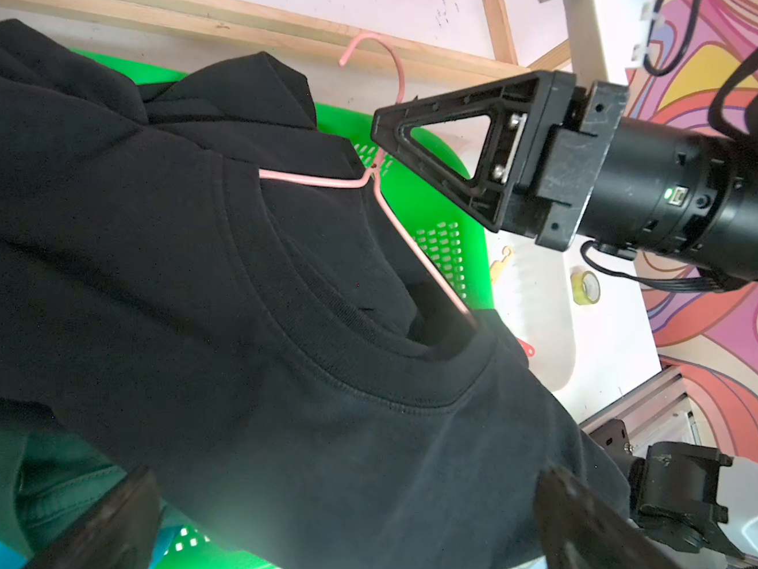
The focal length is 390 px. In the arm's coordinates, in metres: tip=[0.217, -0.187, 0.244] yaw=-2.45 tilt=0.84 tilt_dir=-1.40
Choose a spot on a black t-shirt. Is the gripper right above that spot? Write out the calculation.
Black t-shirt: pixel (43, 233)
Where the gripper would land: (258, 442)
Offset right in the picture: about -0.083 m
Offset up in the picture: about 0.074 m
Picture right, in the arm's axes = (cos(yaw), sin(yaw)) = (cos(-2.45), sin(-2.45)) = (-0.770, -0.638)
Picture up, in the arm's axes = (-sin(yaw), cos(yaw)) = (0.638, -0.770)
Move = offset right * picture right + offset up * picture up = -0.083 * (-0.770, -0.638) + 0.074 * (0.638, -0.770) = (0.111, -0.004) m
Goal = tip + move = (0.217, -0.187) + (0.111, -0.004) = (0.328, -0.191) m
Distance to move = sqrt(0.111^2 + (-0.004)^2) = 0.111 m
Lined up (within 0.02 m)? 0.111 >= 0.02, so no
